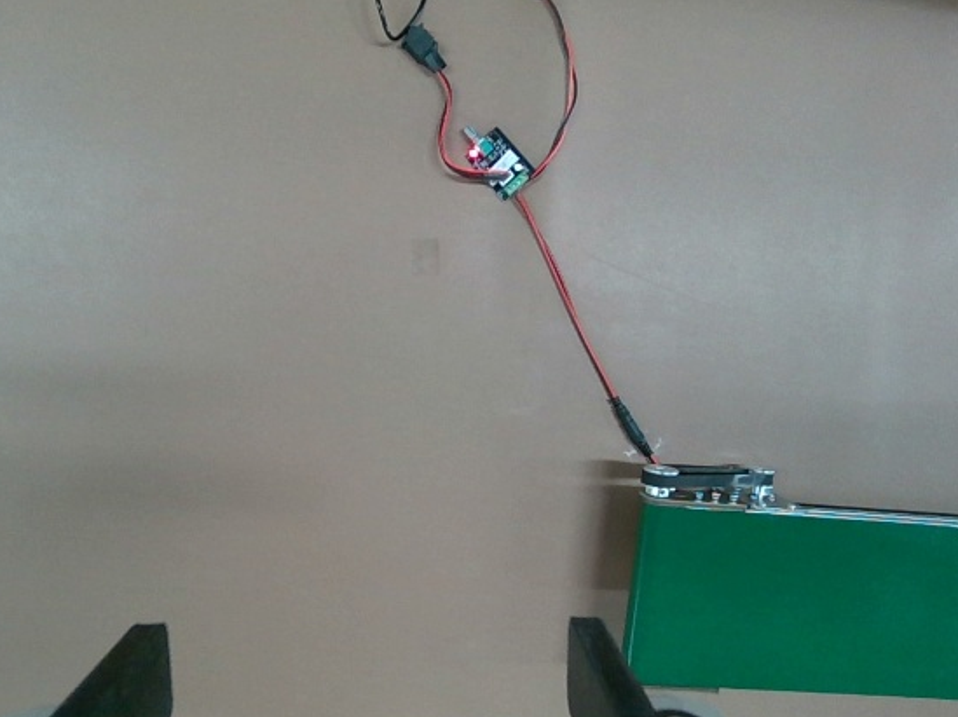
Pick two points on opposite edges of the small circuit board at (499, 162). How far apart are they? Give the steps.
Real span ≈ 6.5 cm
Endpoints: (470, 127), (521, 189)
Span in the image = sqrt((521 - 470)^2 + (189 - 127)^2) = 80 px
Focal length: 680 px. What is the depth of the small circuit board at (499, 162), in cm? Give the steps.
Distance from the camera = focal length * real span / span in the image = 680 * 6.5 / 80 = 55.2 cm
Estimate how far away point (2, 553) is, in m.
0.567
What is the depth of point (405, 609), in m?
0.594
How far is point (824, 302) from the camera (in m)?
0.580
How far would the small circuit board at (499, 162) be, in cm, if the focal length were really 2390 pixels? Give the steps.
Distance from the camera = focal length * real span / span in the image = 2390 * 6.5 / 80 = 194.2 cm
